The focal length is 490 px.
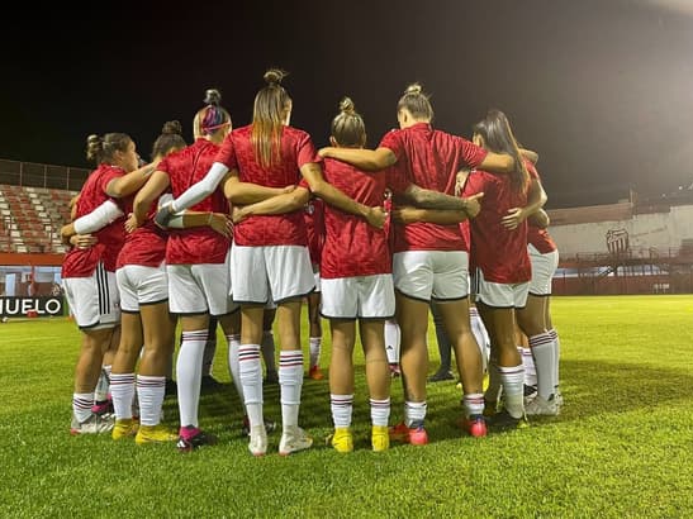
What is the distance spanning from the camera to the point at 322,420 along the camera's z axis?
12.0ft

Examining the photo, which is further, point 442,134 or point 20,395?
point 20,395

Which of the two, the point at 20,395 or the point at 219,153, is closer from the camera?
the point at 219,153

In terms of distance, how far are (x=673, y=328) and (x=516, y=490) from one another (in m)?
9.76

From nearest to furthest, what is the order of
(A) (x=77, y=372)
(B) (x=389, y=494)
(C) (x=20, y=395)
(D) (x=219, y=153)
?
(B) (x=389, y=494) → (D) (x=219, y=153) → (A) (x=77, y=372) → (C) (x=20, y=395)

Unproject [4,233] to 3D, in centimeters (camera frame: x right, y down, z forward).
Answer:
(-2047, -156, 2859)

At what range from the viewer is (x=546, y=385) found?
3.65 meters

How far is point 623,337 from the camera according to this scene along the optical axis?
879 centimetres

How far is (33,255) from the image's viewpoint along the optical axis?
24.6 m

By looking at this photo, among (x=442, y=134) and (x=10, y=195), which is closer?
(x=442, y=134)

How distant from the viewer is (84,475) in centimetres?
253

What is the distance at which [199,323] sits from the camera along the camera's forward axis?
9.93 ft

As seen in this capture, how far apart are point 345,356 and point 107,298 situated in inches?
76.3

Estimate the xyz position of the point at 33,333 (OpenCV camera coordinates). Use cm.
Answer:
(-787, 186, 1203)

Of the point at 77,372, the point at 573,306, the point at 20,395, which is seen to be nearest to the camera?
the point at 77,372

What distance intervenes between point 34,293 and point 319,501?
27.1m

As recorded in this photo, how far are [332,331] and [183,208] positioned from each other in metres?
1.16

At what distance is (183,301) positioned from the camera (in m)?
3.02

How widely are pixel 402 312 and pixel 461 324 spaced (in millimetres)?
406

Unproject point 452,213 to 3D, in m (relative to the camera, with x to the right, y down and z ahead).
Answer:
(0.67, -0.29, 3.06)

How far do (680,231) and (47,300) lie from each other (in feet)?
169

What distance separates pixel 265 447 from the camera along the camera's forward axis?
277 centimetres

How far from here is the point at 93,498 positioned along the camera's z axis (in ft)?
7.26
